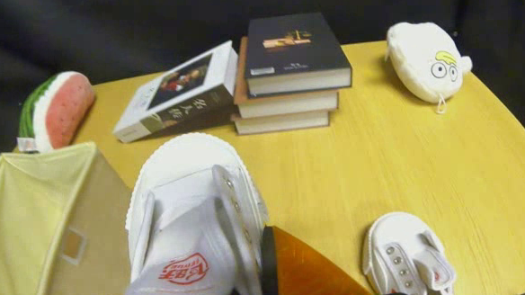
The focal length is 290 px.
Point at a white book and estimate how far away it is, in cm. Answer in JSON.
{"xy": [303, 120], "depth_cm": 49.6}
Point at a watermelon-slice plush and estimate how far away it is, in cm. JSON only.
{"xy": [55, 109], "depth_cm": 55.6}
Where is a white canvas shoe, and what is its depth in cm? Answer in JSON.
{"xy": [406, 266], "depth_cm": 21.7}
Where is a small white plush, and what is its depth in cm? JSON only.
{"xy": [431, 66], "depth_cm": 46.1}
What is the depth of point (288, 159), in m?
0.452
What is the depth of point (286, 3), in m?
0.783
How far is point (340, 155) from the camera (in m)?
0.437
